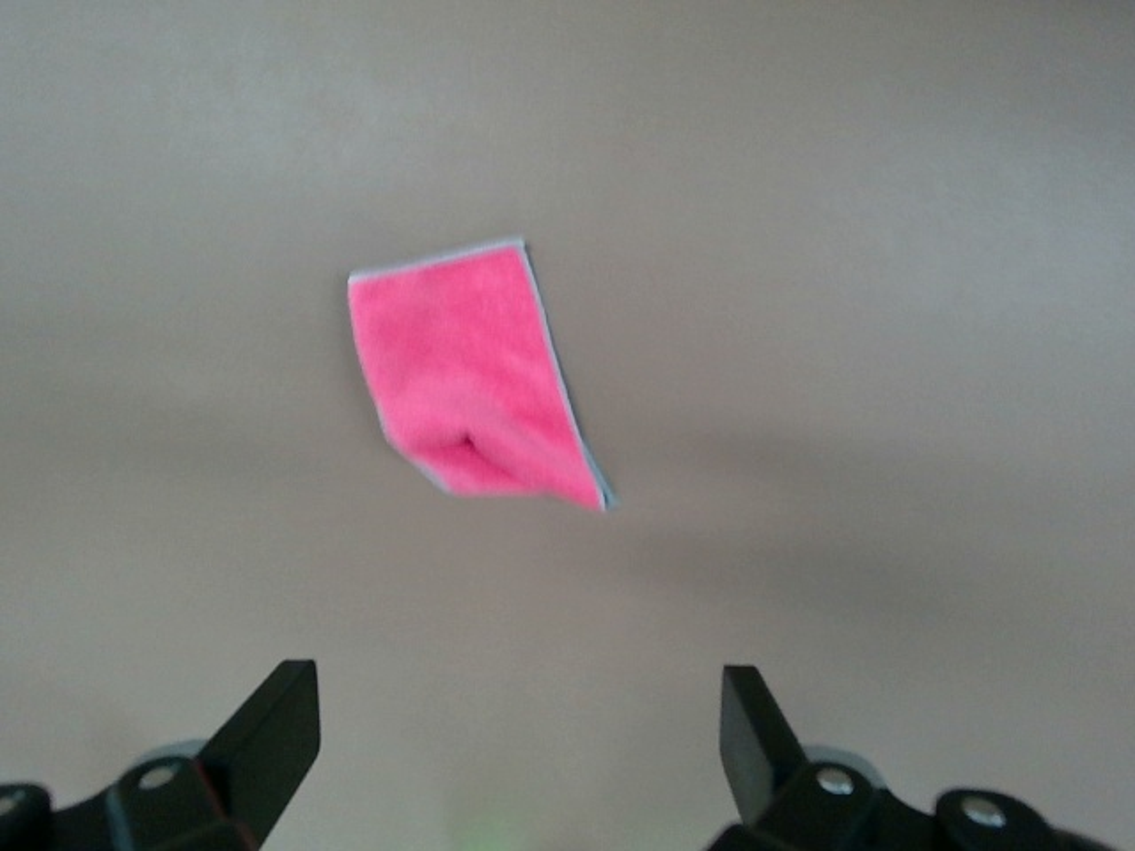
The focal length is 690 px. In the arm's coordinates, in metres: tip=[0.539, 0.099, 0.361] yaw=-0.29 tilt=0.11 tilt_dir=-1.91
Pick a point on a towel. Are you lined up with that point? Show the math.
Towel: pixel (458, 362)
Where the gripper would land: (555, 399)
Offset right in the picture: about -0.070 m
Offset up in the picture: about 0.029 m
Picture right, in the arm's axes = (cos(yaw), sin(yaw)) = (cos(-0.29), sin(-0.29)) = (0.958, -0.286)
Picture up, in the arm's axes = (-sin(yaw), cos(yaw)) = (0.286, 0.958)
Move = offset right * picture right + offset up * picture up = -0.070 * (0.958, -0.286) + 0.029 * (0.286, 0.958) = (-0.059, 0.048) m
Target = tip + move = (0.539, 0.099) + (-0.059, 0.048) = (0.480, 0.147) m
Length of the move = sqrt((-0.059)^2 + 0.048^2) = 0.076 m
Lined up (within 0.02 m)? 0.076 >= 0.02, so no
